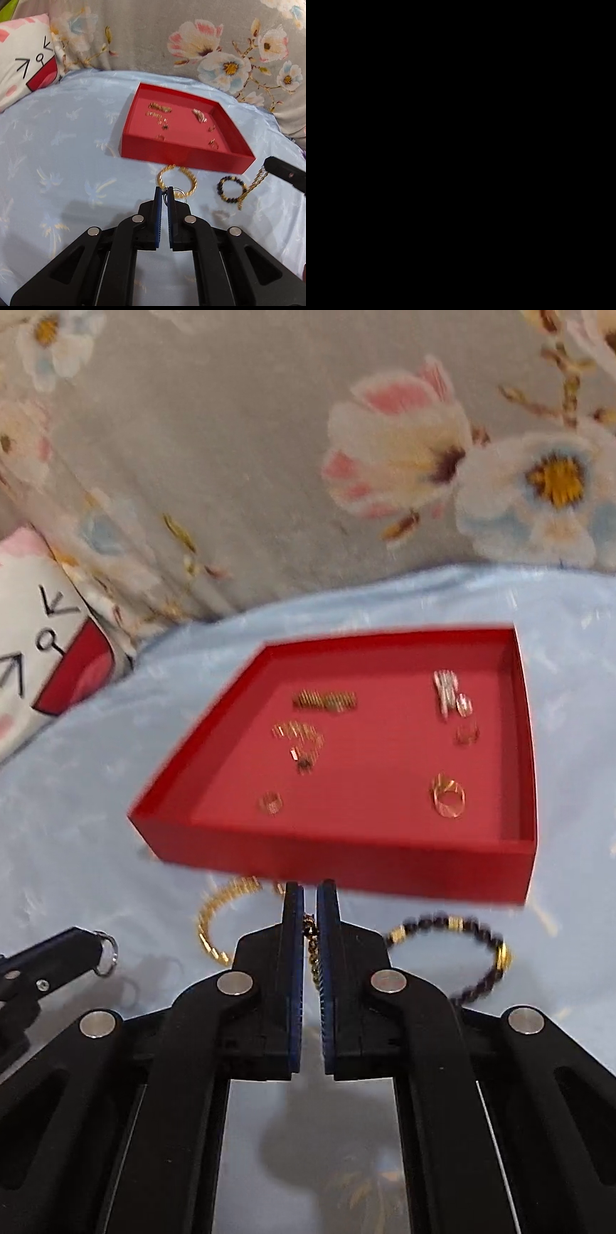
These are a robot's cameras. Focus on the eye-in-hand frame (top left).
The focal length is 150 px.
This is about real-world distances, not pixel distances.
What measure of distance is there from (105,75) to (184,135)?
1.140 ft

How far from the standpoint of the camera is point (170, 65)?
0.47m

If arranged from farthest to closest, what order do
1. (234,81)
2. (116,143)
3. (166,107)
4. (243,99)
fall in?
(243,99), (234,81), (166,107), (116,143)

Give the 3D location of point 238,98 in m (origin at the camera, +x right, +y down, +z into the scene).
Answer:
(0.391, -0.255, 0.550)

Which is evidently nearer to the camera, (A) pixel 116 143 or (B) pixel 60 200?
(B) pixel 60 200

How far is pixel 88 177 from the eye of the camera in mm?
187

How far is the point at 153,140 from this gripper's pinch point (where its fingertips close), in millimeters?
87

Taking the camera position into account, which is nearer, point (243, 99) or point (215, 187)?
point (215, 187)

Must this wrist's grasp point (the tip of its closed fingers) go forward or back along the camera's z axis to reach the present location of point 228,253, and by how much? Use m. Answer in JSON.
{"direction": "back", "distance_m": 0.076}

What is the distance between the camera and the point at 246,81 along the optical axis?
0.47 metres

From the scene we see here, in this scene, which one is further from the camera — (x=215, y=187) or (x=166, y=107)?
(x=166, y=107)

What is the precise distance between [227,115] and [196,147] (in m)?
0.21

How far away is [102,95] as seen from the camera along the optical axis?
36.4cm

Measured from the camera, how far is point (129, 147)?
8.21 inches

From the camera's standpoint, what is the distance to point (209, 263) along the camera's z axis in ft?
0.14

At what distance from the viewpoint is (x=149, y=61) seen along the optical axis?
18.30 inches

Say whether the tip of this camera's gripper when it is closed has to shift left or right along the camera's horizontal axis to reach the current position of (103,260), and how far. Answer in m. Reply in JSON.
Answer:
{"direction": "left", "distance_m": 0.038}

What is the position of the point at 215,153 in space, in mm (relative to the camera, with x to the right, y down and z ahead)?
(97, 1, 212)

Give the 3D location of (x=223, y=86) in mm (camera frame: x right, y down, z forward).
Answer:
(297, -286, 516)

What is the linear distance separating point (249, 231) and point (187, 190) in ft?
0.41

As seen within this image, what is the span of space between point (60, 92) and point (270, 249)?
61.0 cm

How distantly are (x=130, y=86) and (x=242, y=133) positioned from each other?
375 millimetres

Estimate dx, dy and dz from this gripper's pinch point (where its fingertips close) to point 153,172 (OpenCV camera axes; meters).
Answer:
(-0.010, -0.005, 0.088)

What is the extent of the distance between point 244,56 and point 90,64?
605 mm

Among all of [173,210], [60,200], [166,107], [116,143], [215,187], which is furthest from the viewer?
[166,107]

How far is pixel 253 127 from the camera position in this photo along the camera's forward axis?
39.7 centimetres

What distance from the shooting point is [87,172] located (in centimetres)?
19.2
